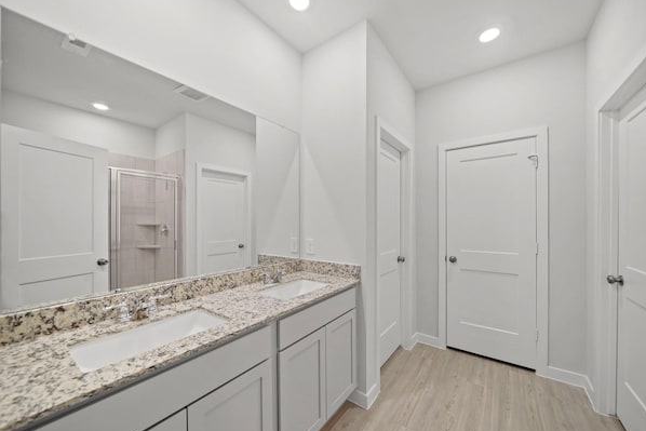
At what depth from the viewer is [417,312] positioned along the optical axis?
9.24 ft

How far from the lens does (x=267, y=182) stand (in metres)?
2.05

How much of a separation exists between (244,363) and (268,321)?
19 centimetres

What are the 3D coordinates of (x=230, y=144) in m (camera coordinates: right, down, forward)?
(-0.62, -0.48, 1.79)

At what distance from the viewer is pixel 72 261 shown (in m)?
1.13

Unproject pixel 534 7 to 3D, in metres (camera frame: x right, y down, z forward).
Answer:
(1.44, -1.41, 1.78)

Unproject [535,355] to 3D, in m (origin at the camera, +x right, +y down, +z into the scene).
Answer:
(1.83, 1.21, 2.21)

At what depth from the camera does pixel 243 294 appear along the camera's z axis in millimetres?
1576

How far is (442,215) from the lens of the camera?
267cm

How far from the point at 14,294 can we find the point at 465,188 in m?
3.03

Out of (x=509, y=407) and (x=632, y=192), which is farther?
(x=509, y=407)

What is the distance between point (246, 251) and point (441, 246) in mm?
1925

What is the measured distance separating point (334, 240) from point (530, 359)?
79.7 inches

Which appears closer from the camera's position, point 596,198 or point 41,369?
point 41,369

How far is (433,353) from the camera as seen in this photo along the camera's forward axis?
2563 mm

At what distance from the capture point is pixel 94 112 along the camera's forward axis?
1210 mm

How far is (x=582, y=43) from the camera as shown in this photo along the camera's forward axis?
6.77ft

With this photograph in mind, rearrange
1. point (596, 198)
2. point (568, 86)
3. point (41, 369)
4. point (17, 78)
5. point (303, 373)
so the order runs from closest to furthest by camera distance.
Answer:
1. point (41, 369)
2. point (17, 78)
3. point (303, 373)
4. point (596, 198)
5. point (568, 86)

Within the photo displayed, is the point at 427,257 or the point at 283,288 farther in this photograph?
the point at 427,257

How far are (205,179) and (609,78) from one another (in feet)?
8.48

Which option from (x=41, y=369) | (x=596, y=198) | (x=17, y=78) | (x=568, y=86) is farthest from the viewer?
(x=568, y=86)

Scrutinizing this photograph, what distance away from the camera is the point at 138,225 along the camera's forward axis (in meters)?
1.36

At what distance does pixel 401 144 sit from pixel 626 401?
2.33 m
